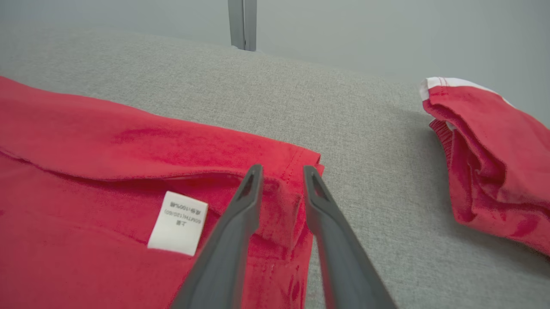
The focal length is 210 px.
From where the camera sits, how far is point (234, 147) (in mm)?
149

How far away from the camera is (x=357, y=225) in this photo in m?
0.149

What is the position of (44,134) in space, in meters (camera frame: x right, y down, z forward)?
(-0.175, -0.015, 0.152)

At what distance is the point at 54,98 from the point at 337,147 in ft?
0.811

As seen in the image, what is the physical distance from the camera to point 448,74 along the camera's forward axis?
21.76 inches

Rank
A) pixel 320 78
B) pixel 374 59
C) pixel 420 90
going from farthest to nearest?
pixel 374 59 > pixel 320 78 > pixel 420 90

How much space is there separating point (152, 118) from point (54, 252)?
100 millimetres

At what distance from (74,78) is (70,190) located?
166 mm

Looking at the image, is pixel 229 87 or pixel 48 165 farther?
pixel 229 87

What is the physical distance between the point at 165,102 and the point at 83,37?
23.7cm

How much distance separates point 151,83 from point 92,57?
0.368ft

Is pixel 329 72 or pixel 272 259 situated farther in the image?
pixel 329 72

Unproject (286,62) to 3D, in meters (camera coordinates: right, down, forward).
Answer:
(0.017, -0.129, 0.299)

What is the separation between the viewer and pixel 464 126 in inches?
5.94

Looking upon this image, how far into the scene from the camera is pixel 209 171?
13.2 centimetres

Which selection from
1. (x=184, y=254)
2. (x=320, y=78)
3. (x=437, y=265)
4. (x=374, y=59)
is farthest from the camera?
(x=374, y=59)

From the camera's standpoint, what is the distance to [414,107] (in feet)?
0.841

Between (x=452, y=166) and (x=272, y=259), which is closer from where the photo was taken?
(x=272, y=259)

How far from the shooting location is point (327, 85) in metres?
0.266

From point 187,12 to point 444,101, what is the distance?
645 mm

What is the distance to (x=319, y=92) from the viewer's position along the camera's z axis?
25.2 cm

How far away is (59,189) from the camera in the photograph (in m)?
0.135

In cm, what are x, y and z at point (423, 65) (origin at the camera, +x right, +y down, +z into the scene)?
(39.6, -23.7, 55.3)
